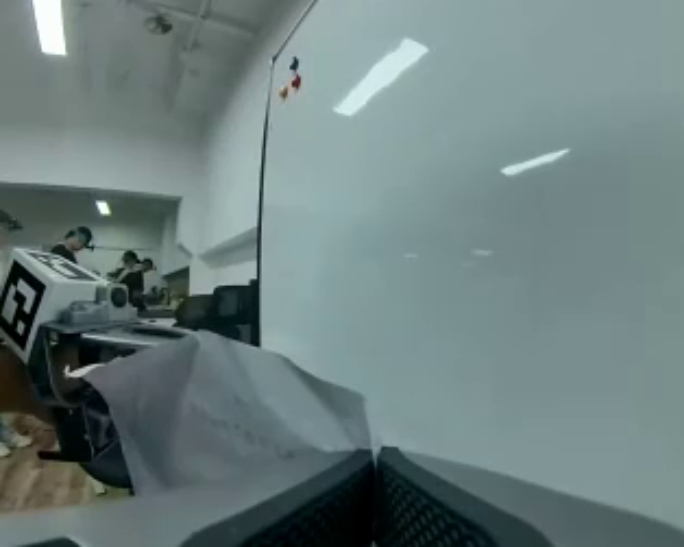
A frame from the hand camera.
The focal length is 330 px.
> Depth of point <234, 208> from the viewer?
2365 mm
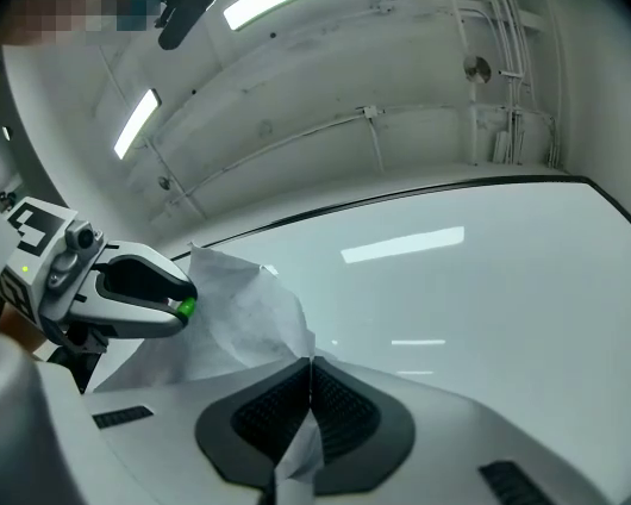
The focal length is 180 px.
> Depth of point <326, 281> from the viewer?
185 mm
